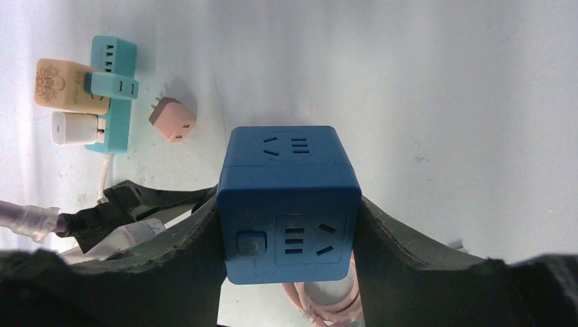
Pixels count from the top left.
With depth measured from the camera, does `depth(the plug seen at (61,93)) < depth(the blue cube socket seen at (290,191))` hold?
=> no
If the arm picks up the plug and sets it down on the blue cube socket, is its sideways motion in the image rightward?
=> yes
In image terms, which way, right or left, should the gripper shift to go from the plug over to the blue cube socket?
=> right
Assuming identical actual sizes, which would cover more pixels: the plug or the blue cube socket?
=> the blue cube socket
